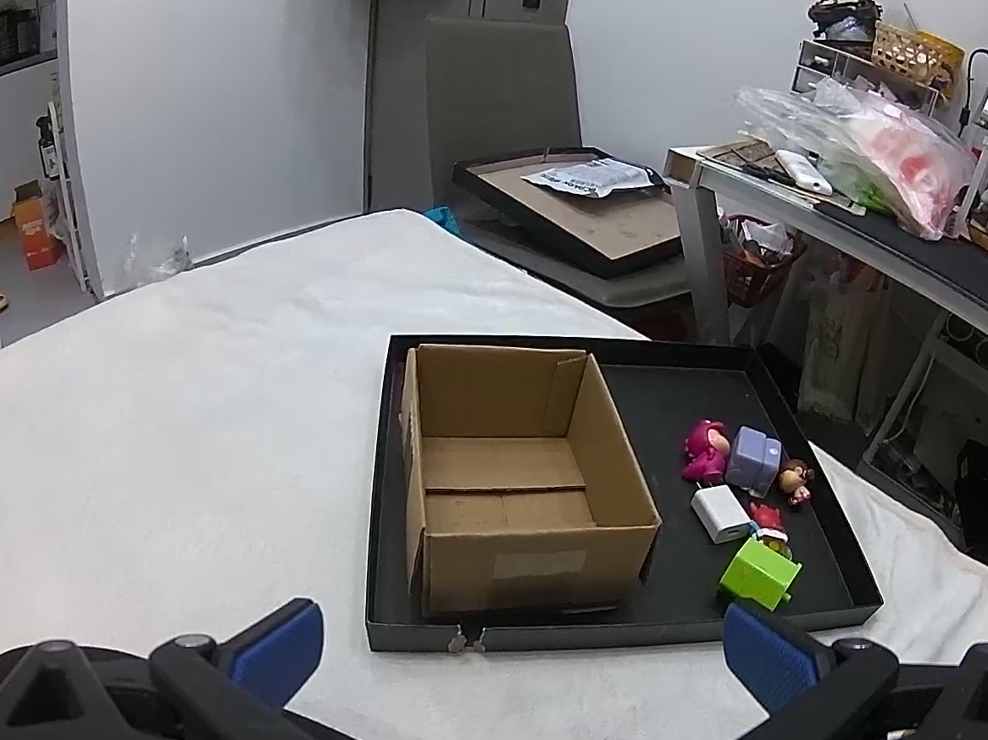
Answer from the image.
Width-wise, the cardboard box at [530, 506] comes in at 163 mm.
